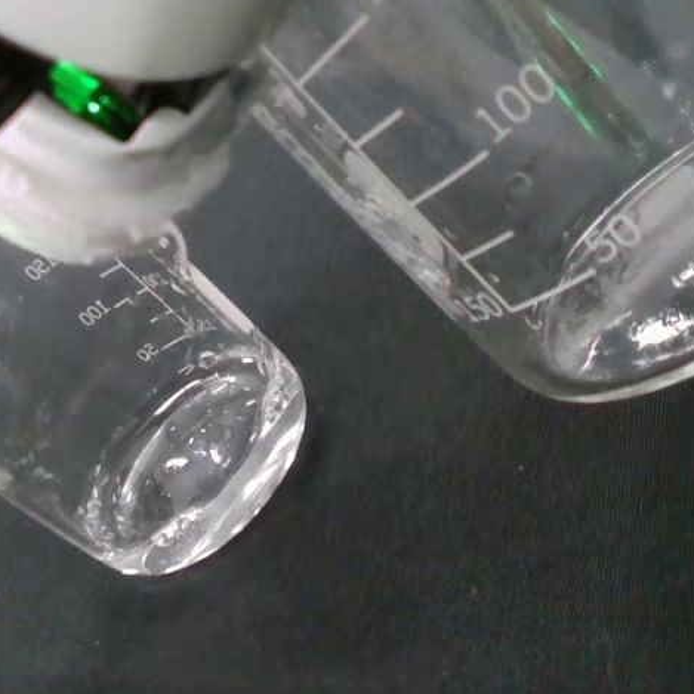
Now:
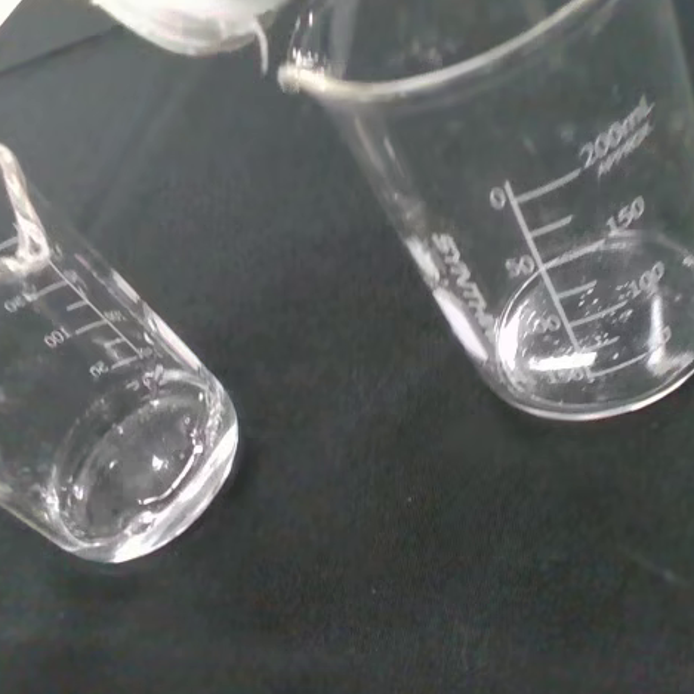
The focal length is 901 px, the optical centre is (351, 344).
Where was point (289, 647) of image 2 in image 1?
[362, 672]
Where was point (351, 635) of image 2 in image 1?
[444, 652]
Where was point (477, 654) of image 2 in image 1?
[628, 672]
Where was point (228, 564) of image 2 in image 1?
[289, 569]
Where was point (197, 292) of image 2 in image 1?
[268, 270]
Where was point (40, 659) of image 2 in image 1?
out of view
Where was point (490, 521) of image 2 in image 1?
[636, 484]
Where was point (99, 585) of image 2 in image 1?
[142, 605]
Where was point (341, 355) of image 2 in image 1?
[429, 310]
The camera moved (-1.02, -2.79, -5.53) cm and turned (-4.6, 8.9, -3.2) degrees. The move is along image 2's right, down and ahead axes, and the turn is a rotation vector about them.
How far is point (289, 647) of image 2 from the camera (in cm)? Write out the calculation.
In image 1: (362, 672)
Lens distortion: small
Corrected for the turn = (362, 672) rotated by (4.6, -8.9, 3.2) degrees = (206, 592)
Parallax in x = 206 - 289 = -83 px
Pixels from centre = 206 - 351 = -145 px
Depth = (focal length * move right - pixels from centre * move ahead) / parallax = (901 * (-1.02) - (-145) * (-5.53)) / (-83) = (-919.02 - 801.85) / (-83) = -1720.87 / (-83) = 20.7 cm
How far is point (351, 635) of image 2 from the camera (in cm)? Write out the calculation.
In image 1: (444, 652)
Lens distortion: small
Corrected for the turn = (444, 652) rotated by (4.6, -8.9, 3.2) degrees = (288, 573)
Parallax in x = 288 - 351 = -63 px
Pixels from centre = 288 - 351 = -63 px
Depth = (focal length * move right - pixels from centre * move ahead) / parallax = (901 * (-1.02) - (-63) * (-5.53)) / (-63) = (-919.02 - 348.39) / (-63) = -1267.41 / (-63) = 20.1 cm
